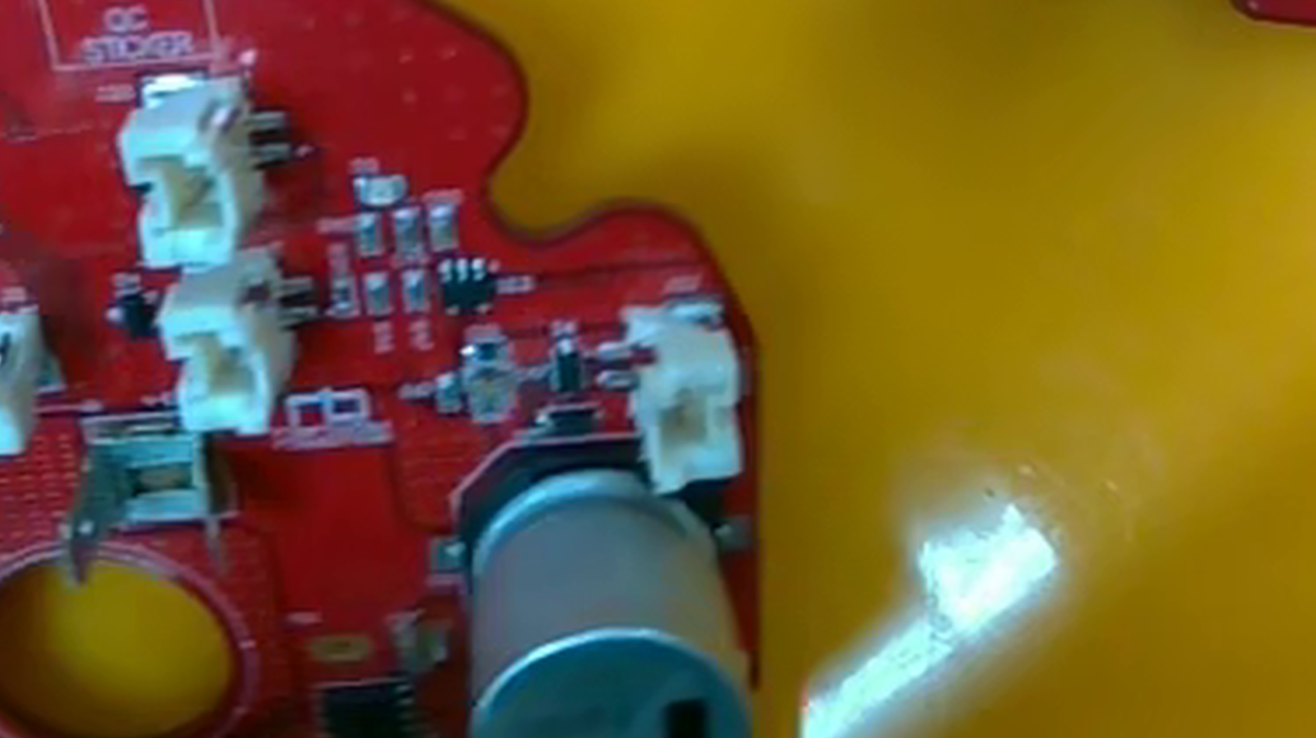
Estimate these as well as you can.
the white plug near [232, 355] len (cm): 1
